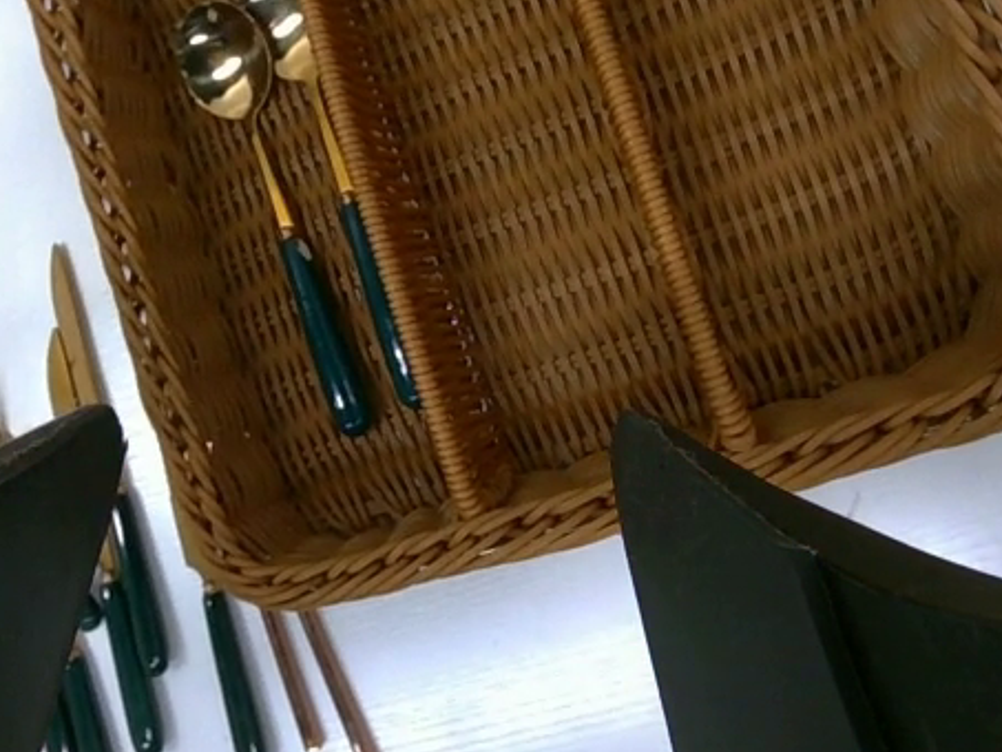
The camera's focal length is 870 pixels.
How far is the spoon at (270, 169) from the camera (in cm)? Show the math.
True span ~ 15.8 cm
Edges: (200, 6), (360, 378)
Apparent span = sqrt((360 - 200)**2 + (378 - 6)**2) = 405 px
Distance = focal length * true span / apparent span = 870 * 15.8 / 405 = 33.9 cm
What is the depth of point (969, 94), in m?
0.246
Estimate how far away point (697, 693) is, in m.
0.107
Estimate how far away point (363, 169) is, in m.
0.288
